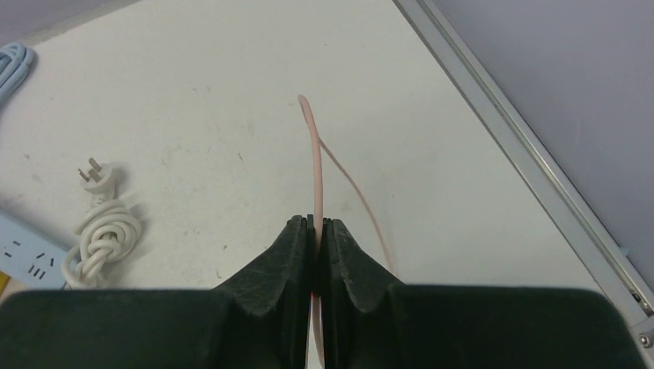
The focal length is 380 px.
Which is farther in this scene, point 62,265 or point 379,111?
point 379,111

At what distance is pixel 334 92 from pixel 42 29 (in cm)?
41.7

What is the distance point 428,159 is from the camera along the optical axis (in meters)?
0.415

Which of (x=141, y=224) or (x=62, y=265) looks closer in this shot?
(x=62, y=265)

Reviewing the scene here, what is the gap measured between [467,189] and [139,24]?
0.461 m

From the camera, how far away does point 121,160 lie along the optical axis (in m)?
0.433

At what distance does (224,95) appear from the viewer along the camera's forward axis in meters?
0.453

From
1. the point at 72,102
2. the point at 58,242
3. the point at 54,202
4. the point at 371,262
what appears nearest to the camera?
the point at 371,262

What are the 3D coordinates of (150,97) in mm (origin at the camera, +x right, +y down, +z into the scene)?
(-214, -105, 458)

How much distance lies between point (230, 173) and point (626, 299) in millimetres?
421

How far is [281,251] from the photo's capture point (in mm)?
103

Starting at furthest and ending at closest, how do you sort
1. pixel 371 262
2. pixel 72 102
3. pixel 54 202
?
pixel 72 102 → pixel 54 202 → pixel 371 262

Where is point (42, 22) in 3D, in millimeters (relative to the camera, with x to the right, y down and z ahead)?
(-386, -220, 504)

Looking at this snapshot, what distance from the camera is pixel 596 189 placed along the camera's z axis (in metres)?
0.409

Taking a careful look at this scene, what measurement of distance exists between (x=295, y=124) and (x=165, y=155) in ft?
0.502

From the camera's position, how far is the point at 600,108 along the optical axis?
0.360m

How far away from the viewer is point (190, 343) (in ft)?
0.106

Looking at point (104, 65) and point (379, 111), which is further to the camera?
point (104, 65)

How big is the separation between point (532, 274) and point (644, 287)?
11.8cm

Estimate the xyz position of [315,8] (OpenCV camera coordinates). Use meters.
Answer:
(-0.015, -0.228, 0.487)

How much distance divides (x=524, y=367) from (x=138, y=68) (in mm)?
533

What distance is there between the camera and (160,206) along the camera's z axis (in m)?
0.413

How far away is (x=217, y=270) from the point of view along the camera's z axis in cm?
38.8
